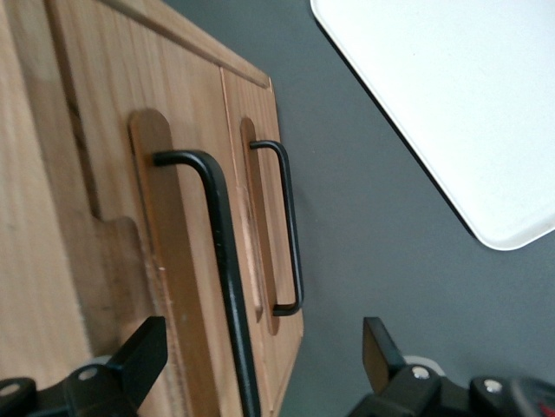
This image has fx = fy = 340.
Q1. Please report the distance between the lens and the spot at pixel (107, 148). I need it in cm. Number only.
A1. 13.4

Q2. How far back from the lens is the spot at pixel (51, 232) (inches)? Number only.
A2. 4.4

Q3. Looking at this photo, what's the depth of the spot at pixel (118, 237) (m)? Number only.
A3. 0.136

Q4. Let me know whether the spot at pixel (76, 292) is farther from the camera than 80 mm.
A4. Yes

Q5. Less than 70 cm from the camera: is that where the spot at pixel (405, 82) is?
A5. Yes

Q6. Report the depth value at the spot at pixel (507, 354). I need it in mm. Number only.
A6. 414

